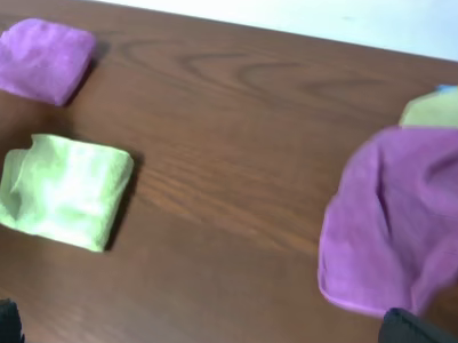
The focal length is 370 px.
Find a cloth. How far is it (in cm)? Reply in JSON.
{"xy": [418, 223], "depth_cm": 39.9}
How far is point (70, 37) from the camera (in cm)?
56.5
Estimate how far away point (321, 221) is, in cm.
42.1
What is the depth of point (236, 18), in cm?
61.0
